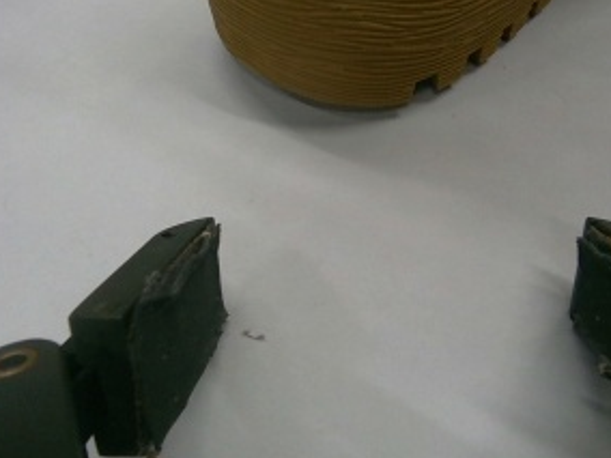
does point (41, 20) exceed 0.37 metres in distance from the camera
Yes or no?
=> no
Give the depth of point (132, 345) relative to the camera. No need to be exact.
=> about 6 centimetres
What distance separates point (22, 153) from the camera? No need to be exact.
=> about 14 centimetres
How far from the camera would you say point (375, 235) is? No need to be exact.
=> about 12 centimetres
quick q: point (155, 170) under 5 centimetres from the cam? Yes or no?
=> no
